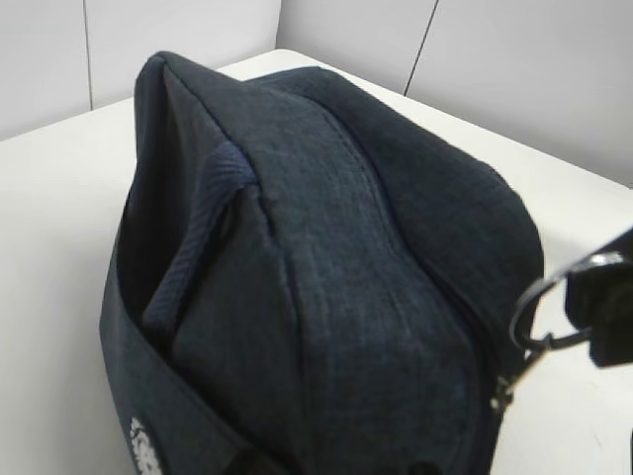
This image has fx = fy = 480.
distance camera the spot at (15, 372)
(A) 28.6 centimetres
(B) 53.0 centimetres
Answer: A
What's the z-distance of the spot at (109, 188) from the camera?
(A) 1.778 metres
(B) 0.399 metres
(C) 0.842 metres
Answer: B
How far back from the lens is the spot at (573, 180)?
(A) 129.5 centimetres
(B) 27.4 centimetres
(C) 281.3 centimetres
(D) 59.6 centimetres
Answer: D
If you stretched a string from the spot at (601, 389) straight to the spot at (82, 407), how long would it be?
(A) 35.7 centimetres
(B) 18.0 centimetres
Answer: A
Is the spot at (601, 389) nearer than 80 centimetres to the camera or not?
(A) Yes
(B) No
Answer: A
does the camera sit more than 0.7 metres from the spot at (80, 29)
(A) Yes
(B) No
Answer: B
